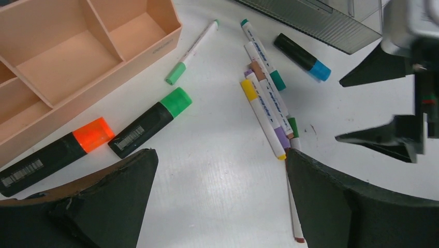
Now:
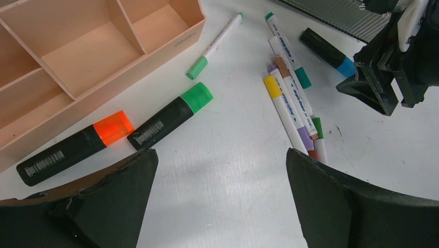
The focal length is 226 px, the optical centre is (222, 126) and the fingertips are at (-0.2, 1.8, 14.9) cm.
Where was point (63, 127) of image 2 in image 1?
[40, 136]
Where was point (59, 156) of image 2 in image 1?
[37, 165]
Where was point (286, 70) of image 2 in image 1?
[261, 73]
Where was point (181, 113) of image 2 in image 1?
[160, 118]
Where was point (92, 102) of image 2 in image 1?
[70, 110]
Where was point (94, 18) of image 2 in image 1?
[71, 27]
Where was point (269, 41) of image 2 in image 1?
[245, 46]
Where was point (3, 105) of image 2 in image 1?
out of view
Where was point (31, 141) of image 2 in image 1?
[8, 151]
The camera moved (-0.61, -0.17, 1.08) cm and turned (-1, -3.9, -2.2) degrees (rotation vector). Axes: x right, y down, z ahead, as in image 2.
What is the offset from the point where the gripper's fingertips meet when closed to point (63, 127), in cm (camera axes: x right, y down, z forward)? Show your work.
Same point in image 1: (40, 136)
Lens distortion: small
With the camera's turn undone = (40, 136) rotated by (1, 3.9, 2.2) degrees = (64, 125)
Parallax in y = 125 − 127 = -2 px, too small to triangulate
Estimated depth ≈ 22.1 cm
Right of the camera ≈ -15.9 cm
Down from the camera ≈ 0.2 cm
Offset = (right, down, depth) − fingertips = (-15.9, 0.2, 22.1) − (-0.2, 1.8, 14.9) = (-15.7, -1.6, 7.2) cm
Would the fingertips close on that exact spot? no
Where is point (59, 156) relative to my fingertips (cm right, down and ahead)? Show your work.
Same point in image 1: (37, 165)
Lens distortion: small
With the camera's turn undone = (37, 165) rotated by (1, 3.9, 2.2) degrees = (61, 153)
Parallax in y = 153 − 156 = -3 px, too small to triangulate
Estimated depth ≈ 21.0 cm
Right of the camera ≈ -15.5 cm
Down from the camera ≈ 2.9 cm
Offset = (right, down, depth) − fingertips = (-15.5, 2.9, 21.0) − (-0.2, 1.8, 14.9) = (-15.3, 1.1, 6.1) cm
Would the fingertips close on that exact spot? no
